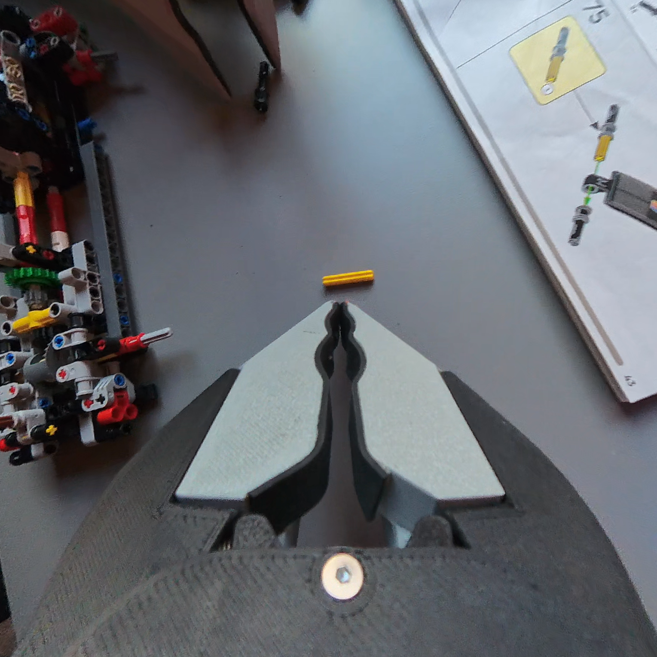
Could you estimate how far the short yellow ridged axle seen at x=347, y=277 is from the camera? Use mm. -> 158 mm
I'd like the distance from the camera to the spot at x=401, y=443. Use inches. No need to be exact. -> 3 in
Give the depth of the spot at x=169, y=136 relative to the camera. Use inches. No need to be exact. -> 8 in
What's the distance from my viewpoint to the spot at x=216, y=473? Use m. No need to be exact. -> 0.07 m
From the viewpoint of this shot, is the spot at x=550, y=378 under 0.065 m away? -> No
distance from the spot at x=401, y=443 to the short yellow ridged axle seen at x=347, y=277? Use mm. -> 98 mm
